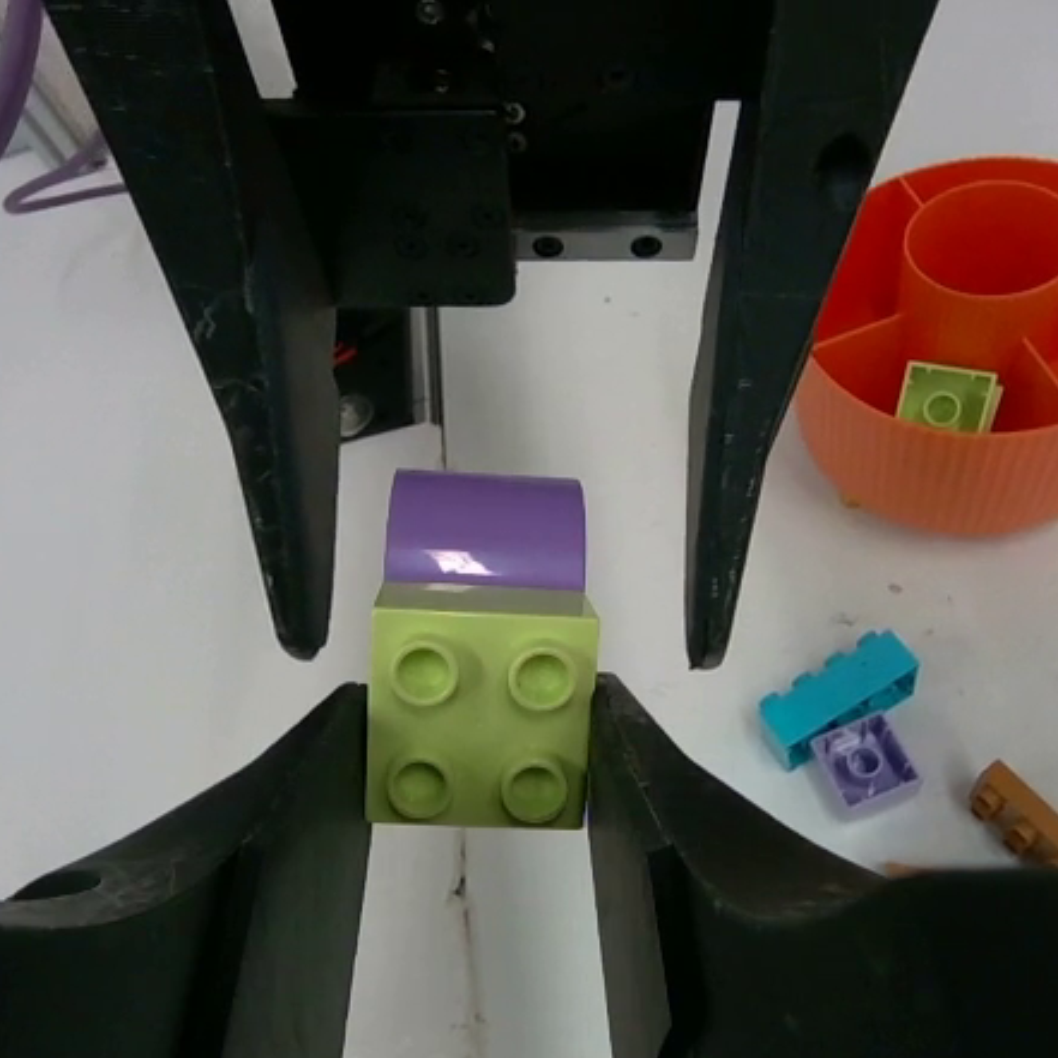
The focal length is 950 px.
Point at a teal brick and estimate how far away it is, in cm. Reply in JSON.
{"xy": [836, 694], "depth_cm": 37.4}
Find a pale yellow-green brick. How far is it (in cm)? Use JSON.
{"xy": [481, 711], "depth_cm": 13.1}
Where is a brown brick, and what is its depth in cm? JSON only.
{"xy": [1025, 814], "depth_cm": 33.4}
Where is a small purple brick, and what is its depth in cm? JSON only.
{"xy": [869, 764], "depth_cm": 37.6}
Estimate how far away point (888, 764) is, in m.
0.376
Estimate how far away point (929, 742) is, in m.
0.385
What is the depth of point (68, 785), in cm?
49.0
